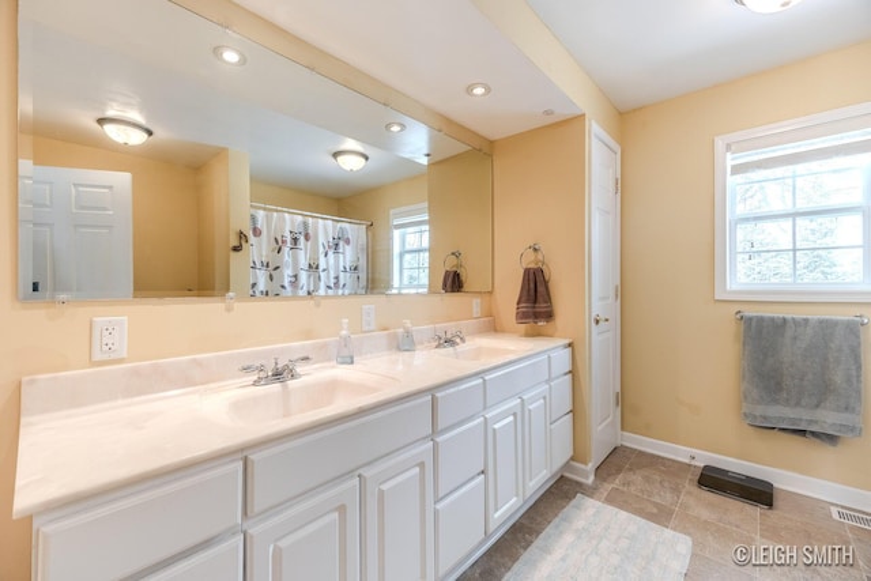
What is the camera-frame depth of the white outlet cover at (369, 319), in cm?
182.6
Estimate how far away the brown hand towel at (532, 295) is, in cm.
227.0
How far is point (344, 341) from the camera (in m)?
1.569
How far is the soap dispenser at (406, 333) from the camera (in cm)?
188.4
